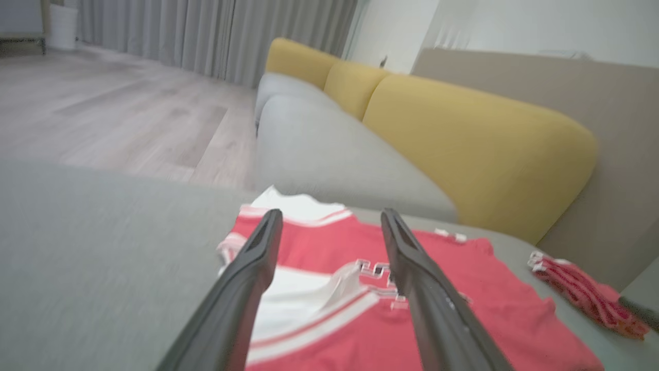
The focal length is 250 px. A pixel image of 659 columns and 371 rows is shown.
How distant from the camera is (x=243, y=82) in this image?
10.851 ft

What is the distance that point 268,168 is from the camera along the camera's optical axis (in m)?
0.674

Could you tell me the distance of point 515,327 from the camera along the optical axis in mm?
265

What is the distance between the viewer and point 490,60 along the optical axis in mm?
1174

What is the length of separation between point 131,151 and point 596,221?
1.732 m

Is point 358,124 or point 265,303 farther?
point 358,124

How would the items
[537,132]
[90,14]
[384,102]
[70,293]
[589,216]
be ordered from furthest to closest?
[90,14] → [384,102] → [589,216] → [537,132] → [70,293]

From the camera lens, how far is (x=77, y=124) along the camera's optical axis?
3.686ft

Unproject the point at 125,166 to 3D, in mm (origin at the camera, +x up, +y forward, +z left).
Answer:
(120, 971, 807)

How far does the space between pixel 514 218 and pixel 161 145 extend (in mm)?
1482

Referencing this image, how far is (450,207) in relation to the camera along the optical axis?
2.417ft

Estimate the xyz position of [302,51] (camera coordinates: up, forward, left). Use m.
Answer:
(1.443, 2.481, 0.266)

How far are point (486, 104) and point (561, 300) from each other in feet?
2.165

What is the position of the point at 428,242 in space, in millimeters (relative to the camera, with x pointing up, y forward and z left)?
(-73, 397, -157)

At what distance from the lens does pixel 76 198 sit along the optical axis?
26.4 cm

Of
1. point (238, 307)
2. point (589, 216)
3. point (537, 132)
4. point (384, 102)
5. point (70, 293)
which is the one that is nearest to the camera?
point (238, 307)

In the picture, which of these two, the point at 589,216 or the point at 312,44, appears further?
the point at 312,44

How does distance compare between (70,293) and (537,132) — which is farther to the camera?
(537,132)

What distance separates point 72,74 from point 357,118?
2.046 m

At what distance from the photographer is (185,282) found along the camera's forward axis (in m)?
0.212

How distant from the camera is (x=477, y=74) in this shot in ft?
4.080

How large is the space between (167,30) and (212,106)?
174.9 centimetres

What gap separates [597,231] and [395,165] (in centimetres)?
63.0
